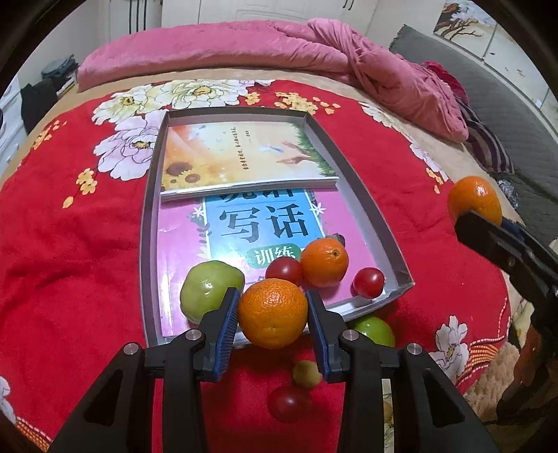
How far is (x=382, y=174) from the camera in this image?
0.969 feet

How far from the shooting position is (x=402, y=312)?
0.188 meters

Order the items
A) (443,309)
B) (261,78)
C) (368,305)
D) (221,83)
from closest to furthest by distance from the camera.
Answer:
1. (368,305)
2. (443,309)
3. (221,83)
4. (261,78)

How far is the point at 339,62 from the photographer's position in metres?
0.537

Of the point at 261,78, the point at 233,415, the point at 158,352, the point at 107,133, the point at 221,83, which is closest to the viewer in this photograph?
the point at 158,352

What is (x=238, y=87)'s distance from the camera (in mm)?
357

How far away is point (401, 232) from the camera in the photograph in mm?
245

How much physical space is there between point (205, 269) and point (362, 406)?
0.392ft

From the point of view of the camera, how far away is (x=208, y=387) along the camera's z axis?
127mm

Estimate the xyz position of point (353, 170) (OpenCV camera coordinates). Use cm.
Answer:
(9.7, -8.4, 24.3)

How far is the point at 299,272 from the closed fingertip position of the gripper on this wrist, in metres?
0.043

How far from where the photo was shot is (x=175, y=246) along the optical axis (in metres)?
0.179

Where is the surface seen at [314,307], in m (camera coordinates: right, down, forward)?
(0.019, 0.034, 0.101)

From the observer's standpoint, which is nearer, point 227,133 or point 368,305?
point 368,305

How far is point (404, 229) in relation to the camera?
250 millimetres

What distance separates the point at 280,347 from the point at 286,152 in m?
0.236

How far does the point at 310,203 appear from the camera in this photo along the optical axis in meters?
0.237

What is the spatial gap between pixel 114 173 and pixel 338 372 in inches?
11.11

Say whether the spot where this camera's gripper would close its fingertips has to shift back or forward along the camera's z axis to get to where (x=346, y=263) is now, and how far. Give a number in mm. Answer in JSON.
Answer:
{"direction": "forward", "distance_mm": 34}

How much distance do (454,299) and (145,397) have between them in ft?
1.075

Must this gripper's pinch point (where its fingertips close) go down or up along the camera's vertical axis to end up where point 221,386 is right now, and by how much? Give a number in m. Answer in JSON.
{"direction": "down", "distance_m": 0.076}

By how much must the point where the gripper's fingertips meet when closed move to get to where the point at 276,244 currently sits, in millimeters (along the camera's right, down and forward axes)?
(2, -30, 70)

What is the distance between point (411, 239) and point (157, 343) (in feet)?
0.985

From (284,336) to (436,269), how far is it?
246 mm

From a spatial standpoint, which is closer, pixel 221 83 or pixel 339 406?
pixel 339 406

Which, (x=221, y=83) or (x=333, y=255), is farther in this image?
(x=221, y=83)

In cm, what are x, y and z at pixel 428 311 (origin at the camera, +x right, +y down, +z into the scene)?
(17.5, 8.3, 19.0)
